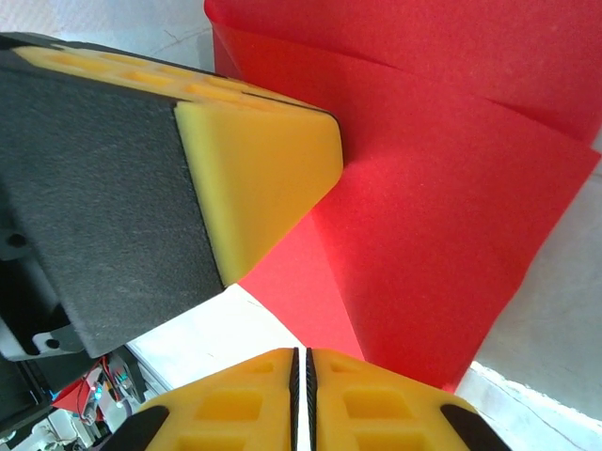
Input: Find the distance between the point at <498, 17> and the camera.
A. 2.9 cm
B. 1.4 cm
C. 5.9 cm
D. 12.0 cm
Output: C
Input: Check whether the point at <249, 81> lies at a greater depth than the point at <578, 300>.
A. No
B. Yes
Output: B
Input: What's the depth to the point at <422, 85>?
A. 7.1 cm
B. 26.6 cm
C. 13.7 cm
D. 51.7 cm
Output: A
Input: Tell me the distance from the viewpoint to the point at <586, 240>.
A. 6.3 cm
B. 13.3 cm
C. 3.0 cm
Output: A
